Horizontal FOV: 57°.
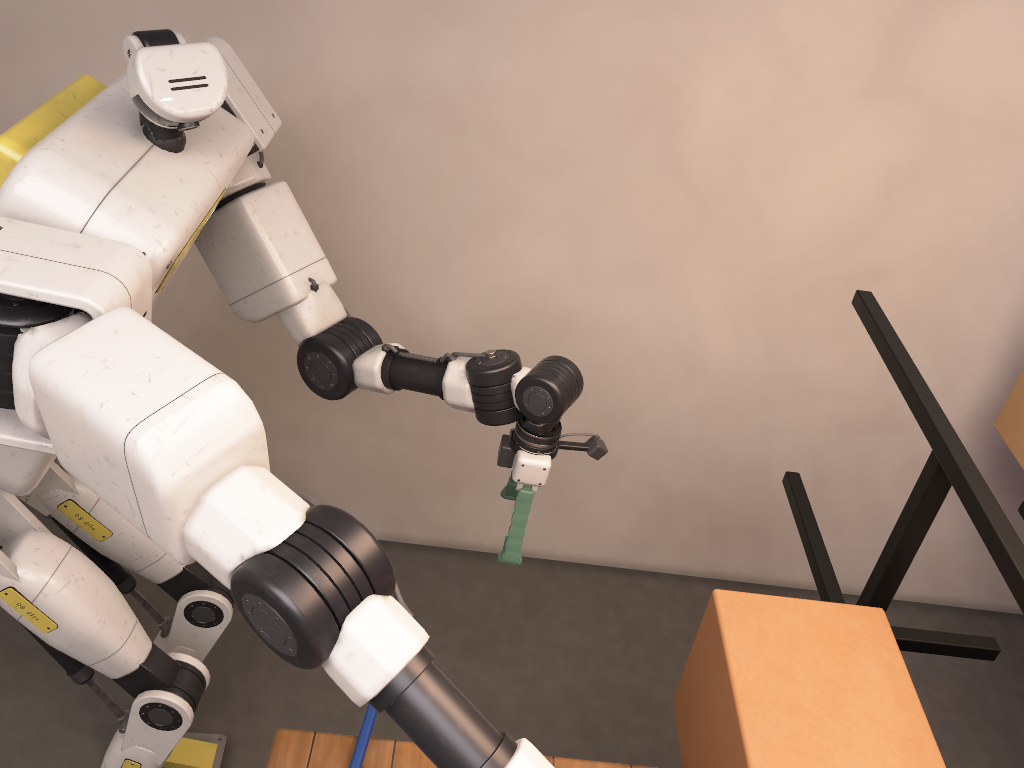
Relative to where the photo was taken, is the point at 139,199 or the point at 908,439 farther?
the point at 908,439

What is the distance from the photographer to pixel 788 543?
2503 millimetres

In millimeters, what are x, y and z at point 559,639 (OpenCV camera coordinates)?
(117, 630, 2334)

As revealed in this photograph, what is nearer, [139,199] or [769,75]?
[139,199]

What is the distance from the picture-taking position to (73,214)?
935 millimetres

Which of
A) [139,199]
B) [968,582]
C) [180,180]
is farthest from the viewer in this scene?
[968,582]

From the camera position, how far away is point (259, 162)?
137.9 centimetres

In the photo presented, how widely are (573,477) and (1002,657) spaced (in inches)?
48.65

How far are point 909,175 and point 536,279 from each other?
79.4 cm

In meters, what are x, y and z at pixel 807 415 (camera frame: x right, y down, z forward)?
(0.708, 0.075, 2.268)

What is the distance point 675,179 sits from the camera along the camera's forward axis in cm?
194.1

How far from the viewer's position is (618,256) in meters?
2.043

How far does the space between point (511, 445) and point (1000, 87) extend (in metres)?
1.256

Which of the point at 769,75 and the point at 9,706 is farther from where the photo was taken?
the point at 9,706

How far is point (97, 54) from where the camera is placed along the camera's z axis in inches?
71.91

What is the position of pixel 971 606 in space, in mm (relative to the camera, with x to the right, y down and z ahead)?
(1272, 616, 2620)

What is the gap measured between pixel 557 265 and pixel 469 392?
0.827 m

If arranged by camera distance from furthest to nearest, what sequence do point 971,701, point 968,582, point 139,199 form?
point 968,582, point 971,701, point 139,199

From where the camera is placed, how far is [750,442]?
2318 millimetres

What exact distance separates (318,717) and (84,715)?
19.05 inches

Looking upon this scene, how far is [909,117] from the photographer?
1858 mm

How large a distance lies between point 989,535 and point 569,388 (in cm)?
51.8

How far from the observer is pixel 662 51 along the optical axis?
179.8 centimetres
